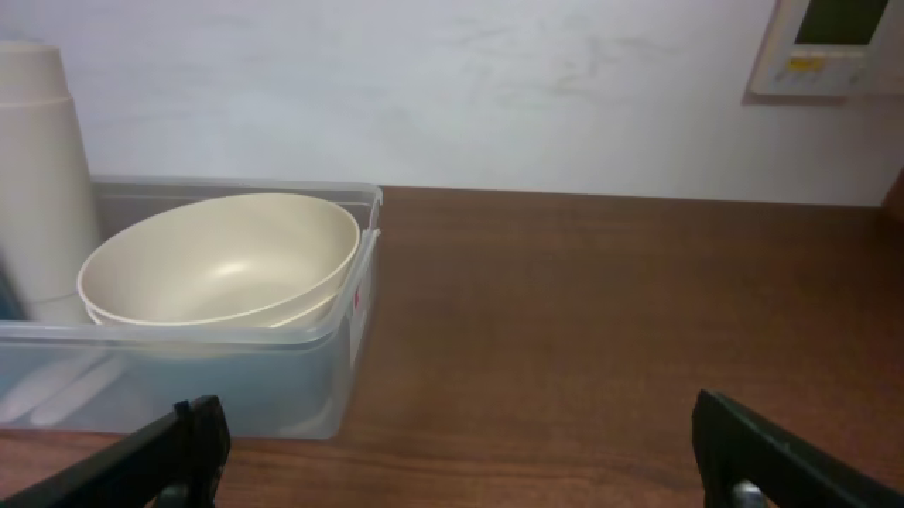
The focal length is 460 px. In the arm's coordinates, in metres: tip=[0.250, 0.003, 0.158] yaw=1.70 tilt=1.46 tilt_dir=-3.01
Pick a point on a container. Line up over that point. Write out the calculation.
Container: at (283, 381)
Spot straight below the gripper: below the picture
Gap right in the picture: about -0.087 m
Gap up in the picture: about 0.110 m
Picture right, in the arm's axes = (cos(yaw), sin(yaw)) = (cos(1.70), sin(1.70)) = (-0.129, 0.992)
Picture up, in the arm's axes = (-sin(yaw), cos(yaw)) = (-0.992, -0.129)
Move = gap right * picture right + gap up * picture up = -0.087 * (-0.129, 0.992) + 0.110 * (-0.992, -0.129) = (-0.098, -0.100) m
Target = tip + move = (0.250, 0.003) + (-0.098, -0.100) = (0.152, -0.097) m
Length of the move = sqrt((-0.098)^2 + (-0.100)^2) = 0.140 m
Lined up to begin with (within 0.02 m)? 0.140 >= 0.02, so no
